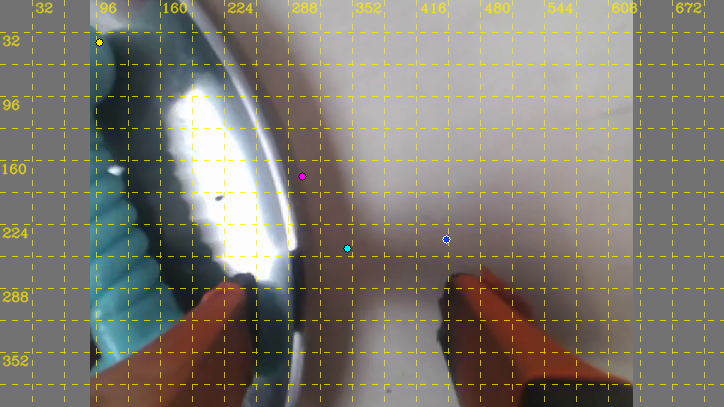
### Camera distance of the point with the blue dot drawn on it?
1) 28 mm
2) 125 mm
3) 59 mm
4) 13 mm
2

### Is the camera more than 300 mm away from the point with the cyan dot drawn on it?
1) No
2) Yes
1

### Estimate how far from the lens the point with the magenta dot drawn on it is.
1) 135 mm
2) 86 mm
1

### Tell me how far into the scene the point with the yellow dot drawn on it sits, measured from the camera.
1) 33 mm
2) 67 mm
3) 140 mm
3

